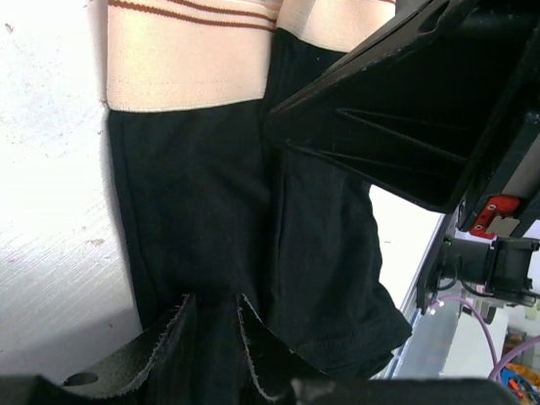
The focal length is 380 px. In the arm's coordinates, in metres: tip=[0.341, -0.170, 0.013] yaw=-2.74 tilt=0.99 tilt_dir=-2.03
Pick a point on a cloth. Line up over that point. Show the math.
Cloth: at (228, 213)
Where the gripper would land: (209, 296)
Gap right in the image ≈ 0.012 m
Gap up in the image ≈ 0.031 m
Image right, in the arm's axes = (cos(yaw), sin(yaw)) = (cos(-2.74), sin(-2.74)) = (-0.920, -0.391)
Image up, in the arm's axes = (-sin(yaw), cos(yaw)) = (0.391, -0.920)
Move = gap right × image right + gap up × image up = 0.012 × (-0.920, -0.391) + 0.031 × (0.391, -0.920) = (0.001, -0.033) m
Target = tip + move = (0.341, -0.170) + (0.001, -0.033) = (0.342, -0.203) m
Distance to move = √(0.001² + (-0.033)²) = 0.033 m
Lined up before the move (within 0.02 m)? 0.033 ≥ 0.02, so no
